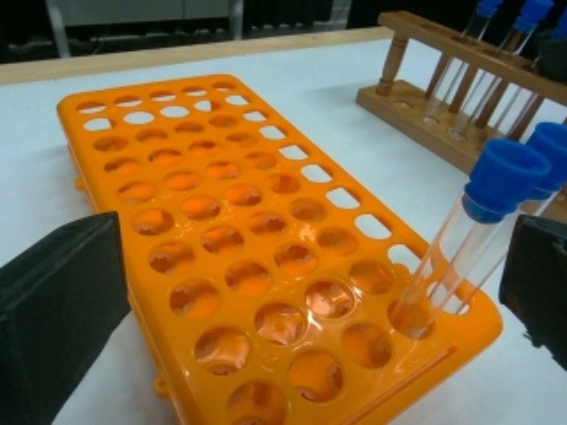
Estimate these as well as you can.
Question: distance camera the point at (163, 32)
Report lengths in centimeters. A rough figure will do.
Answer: 209 cm

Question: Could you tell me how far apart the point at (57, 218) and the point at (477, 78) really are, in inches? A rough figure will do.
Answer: 14 in

